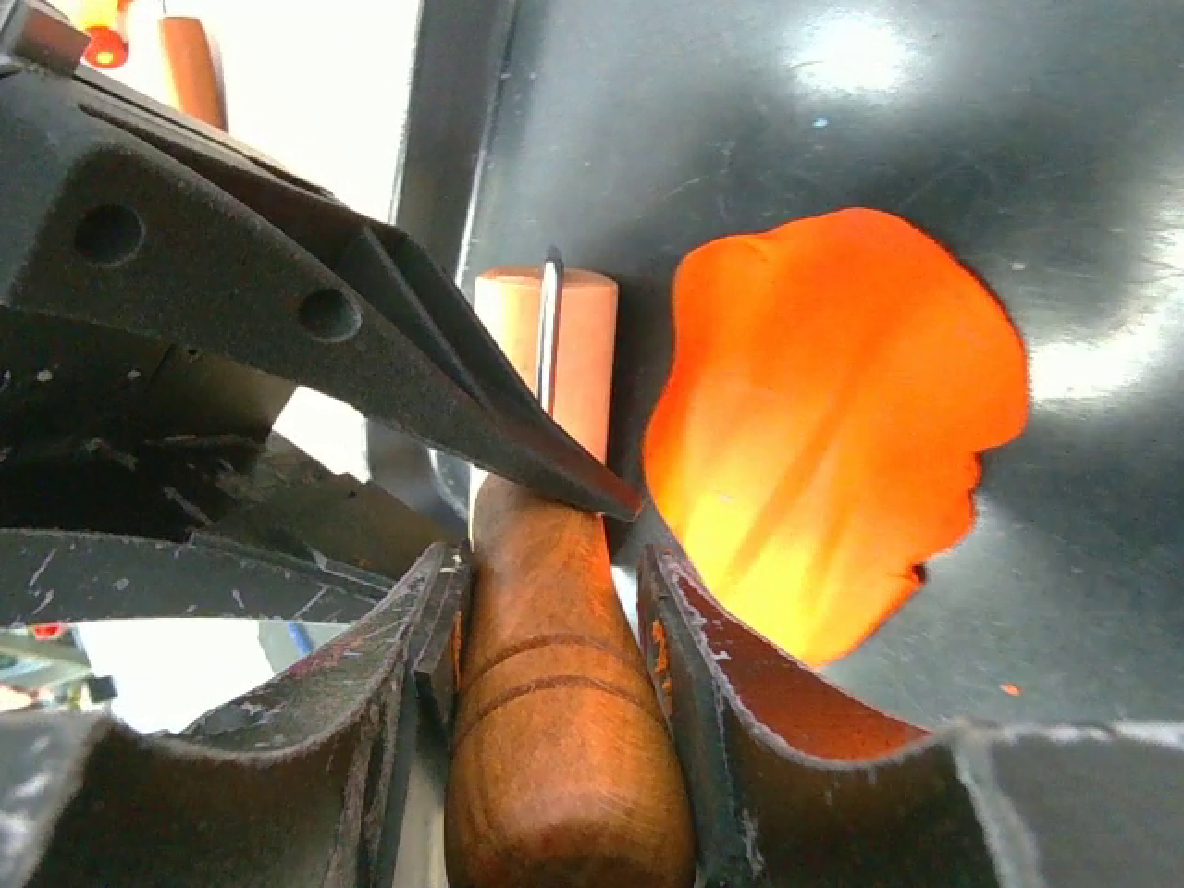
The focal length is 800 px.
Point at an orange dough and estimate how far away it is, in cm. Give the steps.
Location: (846, 387)
Edge pixels: (675, 284), (958, 539)
Size in the image = sqrt((958 - 675)^2 + (539 - 284)^2) = 381 px
Actual size ≈ 9.6 cm
Depth = focal length * actual size / size in the image = 800 * 9.6 / 381 = 20.2 cm
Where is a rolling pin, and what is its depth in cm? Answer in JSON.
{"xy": [568, 813], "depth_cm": 8.0}
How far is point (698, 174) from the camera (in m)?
0.21
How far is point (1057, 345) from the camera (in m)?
0.15
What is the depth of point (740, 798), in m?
0.07
